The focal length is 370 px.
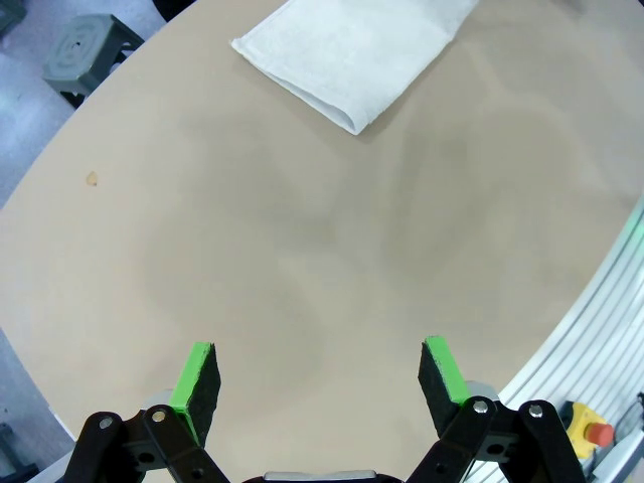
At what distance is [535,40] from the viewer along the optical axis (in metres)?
0.377

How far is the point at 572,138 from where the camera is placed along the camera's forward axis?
0.368m

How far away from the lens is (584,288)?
1.167 ft

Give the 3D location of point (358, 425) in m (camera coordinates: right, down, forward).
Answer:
(0.039, 0.185, 0.347)

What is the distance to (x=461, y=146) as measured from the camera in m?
0.366

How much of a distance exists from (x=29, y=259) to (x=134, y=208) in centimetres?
17.5

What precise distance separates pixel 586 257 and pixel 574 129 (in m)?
0.162

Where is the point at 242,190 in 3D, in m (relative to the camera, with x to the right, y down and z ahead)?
(-0.080, -0.057, 0.363)

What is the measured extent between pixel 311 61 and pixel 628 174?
17.55 inches

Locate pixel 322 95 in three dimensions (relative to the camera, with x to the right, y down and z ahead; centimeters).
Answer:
(0.2, -16.3, 36.9)

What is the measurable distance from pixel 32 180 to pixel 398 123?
0.460 meters

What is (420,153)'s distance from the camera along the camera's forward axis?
365 mm

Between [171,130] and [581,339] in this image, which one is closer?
[171,130]

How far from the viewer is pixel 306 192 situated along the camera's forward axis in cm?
36.2

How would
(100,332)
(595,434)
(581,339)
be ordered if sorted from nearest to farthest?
(100,332) < (595,434) < (581,339)

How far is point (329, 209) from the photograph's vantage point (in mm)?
361

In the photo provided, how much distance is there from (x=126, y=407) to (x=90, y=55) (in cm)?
105.0

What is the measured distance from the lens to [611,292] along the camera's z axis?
1.601 ft

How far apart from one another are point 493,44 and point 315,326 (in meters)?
0.402

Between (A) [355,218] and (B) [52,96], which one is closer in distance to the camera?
(A) [355,218]

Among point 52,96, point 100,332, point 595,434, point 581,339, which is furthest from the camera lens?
point 52,96

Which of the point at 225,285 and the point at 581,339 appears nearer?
the point at 225,285

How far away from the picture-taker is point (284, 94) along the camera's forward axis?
369mm
